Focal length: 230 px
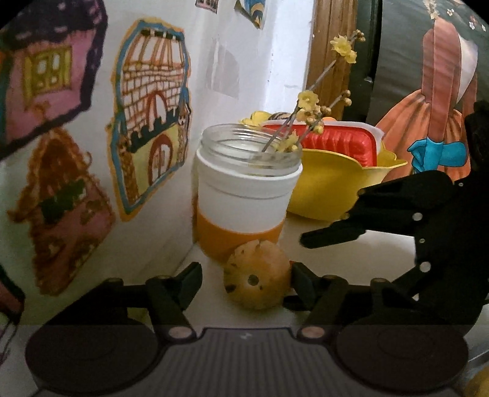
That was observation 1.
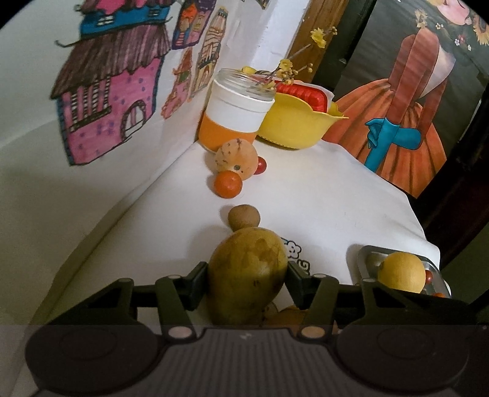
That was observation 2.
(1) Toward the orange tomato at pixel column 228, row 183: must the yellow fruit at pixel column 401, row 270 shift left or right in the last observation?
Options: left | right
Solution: left
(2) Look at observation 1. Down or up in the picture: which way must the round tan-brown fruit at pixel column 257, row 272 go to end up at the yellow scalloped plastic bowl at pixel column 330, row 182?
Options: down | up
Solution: up
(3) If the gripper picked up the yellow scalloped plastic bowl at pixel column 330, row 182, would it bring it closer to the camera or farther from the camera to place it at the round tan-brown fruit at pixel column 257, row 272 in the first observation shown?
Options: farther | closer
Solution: closer
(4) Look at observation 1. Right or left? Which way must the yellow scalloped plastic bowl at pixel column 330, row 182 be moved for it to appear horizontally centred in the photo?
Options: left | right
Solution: left
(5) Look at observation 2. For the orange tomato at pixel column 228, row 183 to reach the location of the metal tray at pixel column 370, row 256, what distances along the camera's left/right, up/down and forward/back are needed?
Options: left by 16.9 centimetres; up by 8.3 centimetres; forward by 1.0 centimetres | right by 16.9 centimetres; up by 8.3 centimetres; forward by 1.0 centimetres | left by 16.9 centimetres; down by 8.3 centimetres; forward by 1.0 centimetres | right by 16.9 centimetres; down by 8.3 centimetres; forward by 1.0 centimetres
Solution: right by 16.9 centimetres; down by 8.3 centimetres; forward by 1.0 centimetres
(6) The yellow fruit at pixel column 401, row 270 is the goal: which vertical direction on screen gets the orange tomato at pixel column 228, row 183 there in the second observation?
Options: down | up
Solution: down
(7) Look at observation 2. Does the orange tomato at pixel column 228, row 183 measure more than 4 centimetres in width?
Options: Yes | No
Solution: No
